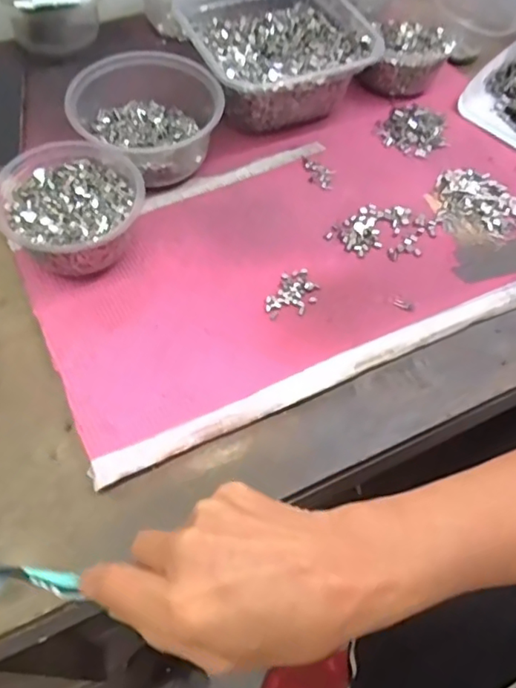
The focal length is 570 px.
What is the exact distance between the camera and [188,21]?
54.9cm

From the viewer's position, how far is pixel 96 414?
40.7cm

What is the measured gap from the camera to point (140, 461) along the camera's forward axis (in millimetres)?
394

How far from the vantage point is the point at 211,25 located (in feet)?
1.898

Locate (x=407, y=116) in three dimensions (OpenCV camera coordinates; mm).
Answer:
(153, -233, 585)

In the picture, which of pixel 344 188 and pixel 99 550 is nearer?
pixel 99 550

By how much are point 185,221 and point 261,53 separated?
0.234 metres

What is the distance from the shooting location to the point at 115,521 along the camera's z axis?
390 mm

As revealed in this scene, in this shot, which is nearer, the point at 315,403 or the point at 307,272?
the point at 315,403

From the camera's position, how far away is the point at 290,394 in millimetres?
430

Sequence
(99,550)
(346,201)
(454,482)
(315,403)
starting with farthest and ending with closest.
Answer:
(346,201) > (315,403) > (99,550) > (454,482)

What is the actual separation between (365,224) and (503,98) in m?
0.253

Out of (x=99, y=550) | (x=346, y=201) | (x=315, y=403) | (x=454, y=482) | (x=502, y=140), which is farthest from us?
(x=502, y=140)

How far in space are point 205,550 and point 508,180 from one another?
0.487 m

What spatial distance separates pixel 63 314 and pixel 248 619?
0.296 metres

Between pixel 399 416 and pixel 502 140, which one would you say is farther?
pixel 502 140

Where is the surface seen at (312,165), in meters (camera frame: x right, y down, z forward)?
(0.053, -0.173, 0.551)

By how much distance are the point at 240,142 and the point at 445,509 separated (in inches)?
16.45

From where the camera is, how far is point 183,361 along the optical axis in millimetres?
440

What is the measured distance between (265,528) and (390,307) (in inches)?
10.57

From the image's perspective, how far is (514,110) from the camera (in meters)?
0.618

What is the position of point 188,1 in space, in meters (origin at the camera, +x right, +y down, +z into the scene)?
(-0.070, -0.348, 0.569)

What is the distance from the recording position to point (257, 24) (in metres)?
0.610
